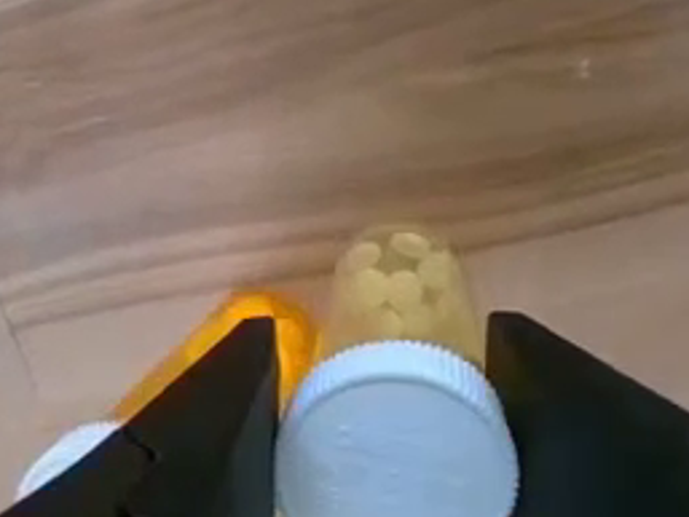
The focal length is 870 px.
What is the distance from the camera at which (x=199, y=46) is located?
0.150m

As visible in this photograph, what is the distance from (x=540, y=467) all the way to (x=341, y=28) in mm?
84

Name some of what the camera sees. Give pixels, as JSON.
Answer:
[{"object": "yellowish bottle", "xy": [403, 279]}, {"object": "white cap", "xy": [71, 462]}, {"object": "orange bottle", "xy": [194, 357]}]

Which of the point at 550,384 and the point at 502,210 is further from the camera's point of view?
the point at 502,210

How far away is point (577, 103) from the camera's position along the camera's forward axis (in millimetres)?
141

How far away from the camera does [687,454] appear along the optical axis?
7.1 centimetres

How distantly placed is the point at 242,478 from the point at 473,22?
9.1 centimetres

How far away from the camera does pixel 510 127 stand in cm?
14.4

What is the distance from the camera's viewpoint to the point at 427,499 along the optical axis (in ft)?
0.296

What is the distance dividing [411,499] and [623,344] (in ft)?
0.244

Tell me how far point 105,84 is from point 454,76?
0.063 m

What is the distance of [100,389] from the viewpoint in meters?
0.176

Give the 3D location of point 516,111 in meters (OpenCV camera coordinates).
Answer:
(0.028, -0.024, 0.143)

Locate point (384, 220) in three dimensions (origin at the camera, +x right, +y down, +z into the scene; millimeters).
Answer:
(7, -7, 153)

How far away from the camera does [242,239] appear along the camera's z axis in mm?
160

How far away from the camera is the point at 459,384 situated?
0.290 feet

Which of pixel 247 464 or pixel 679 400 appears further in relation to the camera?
pixel 679 400
